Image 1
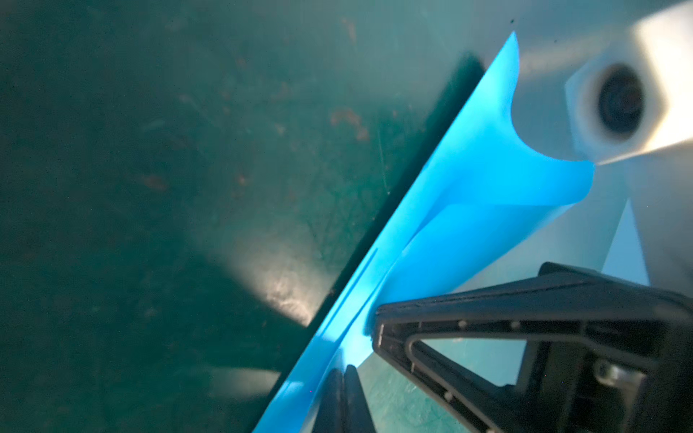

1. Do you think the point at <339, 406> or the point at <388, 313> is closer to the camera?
the point at <339, 406>
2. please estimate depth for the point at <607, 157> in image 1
80 mm
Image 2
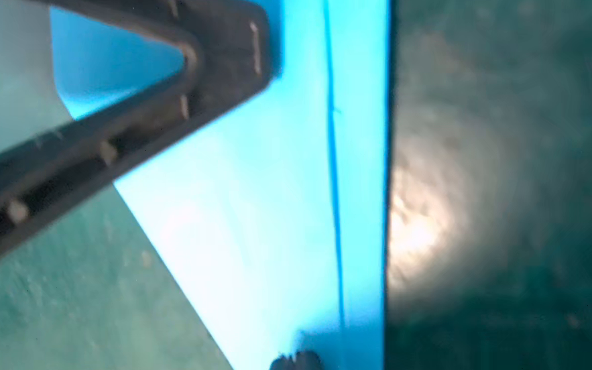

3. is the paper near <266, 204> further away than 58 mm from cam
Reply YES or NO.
YES
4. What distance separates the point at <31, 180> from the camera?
66 mm
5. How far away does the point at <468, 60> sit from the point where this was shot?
67 mm
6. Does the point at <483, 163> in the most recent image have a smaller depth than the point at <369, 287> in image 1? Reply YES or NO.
YES
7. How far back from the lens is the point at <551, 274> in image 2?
70 mm
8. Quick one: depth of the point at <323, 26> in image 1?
64 mm
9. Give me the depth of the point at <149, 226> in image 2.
118 mm
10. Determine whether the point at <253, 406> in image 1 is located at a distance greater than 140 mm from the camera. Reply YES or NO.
NO
